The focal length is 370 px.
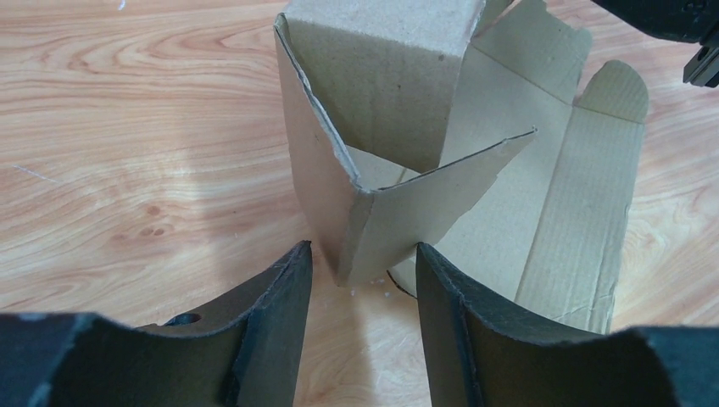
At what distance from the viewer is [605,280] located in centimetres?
22.6

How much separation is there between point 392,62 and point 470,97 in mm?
174

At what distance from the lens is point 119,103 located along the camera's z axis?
0.189 metres

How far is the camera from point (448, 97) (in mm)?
89

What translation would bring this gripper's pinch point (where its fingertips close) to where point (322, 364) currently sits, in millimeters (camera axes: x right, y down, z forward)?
(-19, 56, 21)

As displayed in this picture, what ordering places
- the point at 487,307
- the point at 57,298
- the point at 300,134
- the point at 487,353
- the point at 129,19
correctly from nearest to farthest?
1. the point at 487,353
2. the point at 487,307
3. the point at 300,134
4. the point at 57,298
5. the point at 129,19

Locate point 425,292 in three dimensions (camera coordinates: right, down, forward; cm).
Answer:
(2.0, 2.9, 12.5)

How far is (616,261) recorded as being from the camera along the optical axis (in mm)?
233

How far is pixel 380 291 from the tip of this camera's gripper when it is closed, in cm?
4.8

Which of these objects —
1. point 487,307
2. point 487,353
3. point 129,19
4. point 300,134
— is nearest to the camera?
point 487,353

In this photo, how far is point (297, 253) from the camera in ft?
0.421

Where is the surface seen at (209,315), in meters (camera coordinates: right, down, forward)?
(-0.033, 0.023, 0.076)

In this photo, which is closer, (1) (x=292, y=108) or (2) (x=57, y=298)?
(1) (x=292, y=108)

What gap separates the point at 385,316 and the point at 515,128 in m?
0.155

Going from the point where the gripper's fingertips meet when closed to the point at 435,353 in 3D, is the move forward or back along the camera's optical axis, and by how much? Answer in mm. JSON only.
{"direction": "back", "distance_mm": 43}

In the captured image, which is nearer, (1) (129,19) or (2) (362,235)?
(2) (362,235)

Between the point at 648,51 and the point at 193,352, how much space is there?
417 millimetres

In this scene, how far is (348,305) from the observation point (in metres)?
0.183

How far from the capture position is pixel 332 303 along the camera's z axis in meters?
0.181

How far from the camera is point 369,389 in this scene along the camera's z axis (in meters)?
0.172

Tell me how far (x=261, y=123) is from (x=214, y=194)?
0.160 ft

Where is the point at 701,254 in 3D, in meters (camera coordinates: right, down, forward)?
(0.234, 0.033, 0.253)

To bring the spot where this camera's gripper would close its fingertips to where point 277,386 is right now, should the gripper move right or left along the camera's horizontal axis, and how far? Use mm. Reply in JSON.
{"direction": "left", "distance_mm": 21}

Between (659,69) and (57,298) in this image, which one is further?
(659,69)

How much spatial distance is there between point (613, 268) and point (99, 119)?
30.8 centimetres

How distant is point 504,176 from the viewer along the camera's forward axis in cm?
23.4

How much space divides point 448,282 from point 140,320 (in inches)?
5.42
